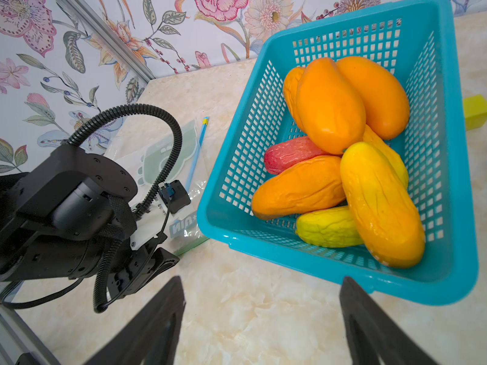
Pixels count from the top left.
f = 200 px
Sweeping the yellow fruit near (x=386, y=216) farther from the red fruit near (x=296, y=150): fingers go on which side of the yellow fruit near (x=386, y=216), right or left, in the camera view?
Left
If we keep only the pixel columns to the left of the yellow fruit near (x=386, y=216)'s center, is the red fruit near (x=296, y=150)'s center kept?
Yes
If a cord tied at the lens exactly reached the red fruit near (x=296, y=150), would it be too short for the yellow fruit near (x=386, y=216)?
No
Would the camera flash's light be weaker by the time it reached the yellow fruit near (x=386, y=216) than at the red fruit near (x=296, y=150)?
No
